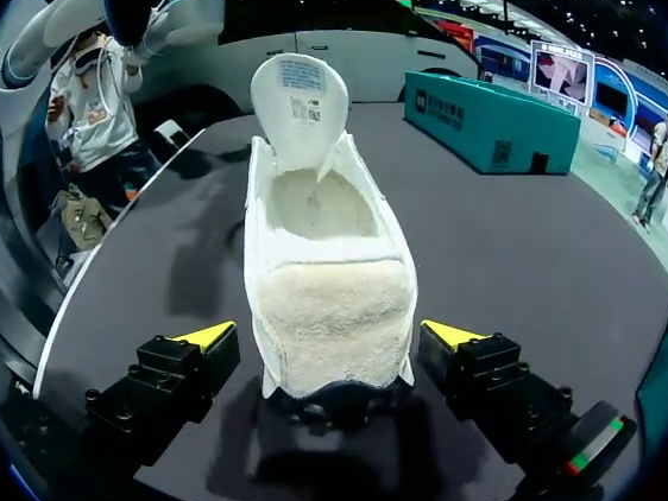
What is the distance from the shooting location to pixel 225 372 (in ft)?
0.304

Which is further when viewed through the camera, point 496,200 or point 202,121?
point 202,121

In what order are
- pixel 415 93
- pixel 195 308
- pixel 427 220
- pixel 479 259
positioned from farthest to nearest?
pixel 415 93
pixel 427 220
pixel 479 259
pixel 195 308

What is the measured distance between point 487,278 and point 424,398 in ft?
0.411

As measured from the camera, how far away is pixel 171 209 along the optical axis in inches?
12.73

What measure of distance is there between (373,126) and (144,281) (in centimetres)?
56.0

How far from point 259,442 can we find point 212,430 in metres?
0.034

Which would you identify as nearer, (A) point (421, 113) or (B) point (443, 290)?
(B) point (443, 290)

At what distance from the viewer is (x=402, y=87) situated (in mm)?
2195

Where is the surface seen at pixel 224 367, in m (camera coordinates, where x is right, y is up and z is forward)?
(-0.046, -0.050, 0.091)

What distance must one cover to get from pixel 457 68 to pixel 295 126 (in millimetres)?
3071

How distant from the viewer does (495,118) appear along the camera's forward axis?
28.6 centimetres

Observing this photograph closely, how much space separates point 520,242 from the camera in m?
0.227

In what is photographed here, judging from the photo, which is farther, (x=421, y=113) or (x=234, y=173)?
(x=421, y=113)

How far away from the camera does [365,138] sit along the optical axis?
47.9 centimetres

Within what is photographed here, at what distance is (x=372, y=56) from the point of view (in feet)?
6.356

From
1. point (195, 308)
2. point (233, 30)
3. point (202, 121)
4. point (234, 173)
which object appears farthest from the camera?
point (202, 121)

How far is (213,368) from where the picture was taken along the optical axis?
0.080 metres

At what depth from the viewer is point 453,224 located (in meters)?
0.257

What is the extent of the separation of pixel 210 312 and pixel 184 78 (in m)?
2.731

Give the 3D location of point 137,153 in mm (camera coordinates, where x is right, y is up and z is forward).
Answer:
(-947, 452, 872)

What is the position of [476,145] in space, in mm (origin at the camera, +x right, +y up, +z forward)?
(240, 172, 348)

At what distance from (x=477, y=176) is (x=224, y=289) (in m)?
0.383
